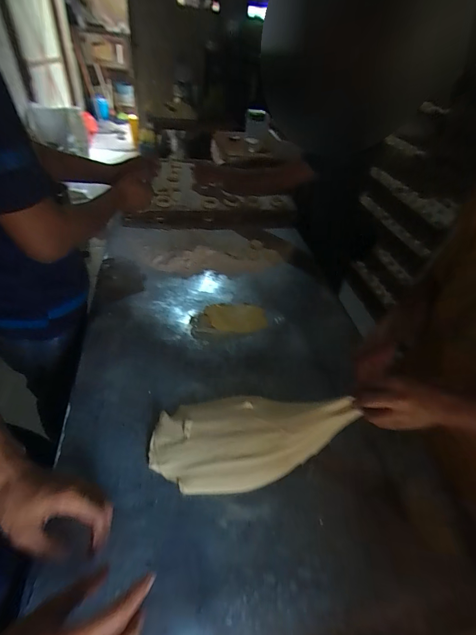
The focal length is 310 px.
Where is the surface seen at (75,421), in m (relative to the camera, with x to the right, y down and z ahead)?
(-0.275, 0.177, 0.522)

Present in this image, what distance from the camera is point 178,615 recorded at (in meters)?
0.367

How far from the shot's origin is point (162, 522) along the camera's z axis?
0.433 m

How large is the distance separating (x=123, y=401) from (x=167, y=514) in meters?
0.202

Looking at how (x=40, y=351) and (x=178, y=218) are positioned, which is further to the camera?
(x=178, y=218)

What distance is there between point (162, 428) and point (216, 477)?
0.116 metres

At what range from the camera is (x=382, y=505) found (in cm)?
48.5

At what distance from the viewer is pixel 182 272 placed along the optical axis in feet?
2.837

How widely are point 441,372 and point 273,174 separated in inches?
33.64

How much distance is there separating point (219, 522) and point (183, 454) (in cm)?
10.6

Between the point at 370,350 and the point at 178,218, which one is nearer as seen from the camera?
the point at 370,350

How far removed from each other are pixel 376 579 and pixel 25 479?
17.98 inches

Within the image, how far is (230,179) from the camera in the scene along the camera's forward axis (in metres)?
1.111

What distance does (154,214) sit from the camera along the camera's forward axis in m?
1.079

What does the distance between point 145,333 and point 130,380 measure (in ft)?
0.409

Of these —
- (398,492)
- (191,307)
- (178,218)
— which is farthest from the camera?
(178,218)

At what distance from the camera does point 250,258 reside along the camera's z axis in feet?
3.002

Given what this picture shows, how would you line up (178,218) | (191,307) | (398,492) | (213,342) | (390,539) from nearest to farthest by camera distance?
(390,539)
(398,492)
(213,342)
(191,307)
(178,218)

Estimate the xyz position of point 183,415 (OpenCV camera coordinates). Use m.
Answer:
(-0.093, 0.167, 0.524)

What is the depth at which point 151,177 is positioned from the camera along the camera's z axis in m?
0.834

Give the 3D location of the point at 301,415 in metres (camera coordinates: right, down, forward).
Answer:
(0.110, 0.168, 0.529)

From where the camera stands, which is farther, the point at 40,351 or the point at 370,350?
the point at 40,351

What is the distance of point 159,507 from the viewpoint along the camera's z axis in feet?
1.464
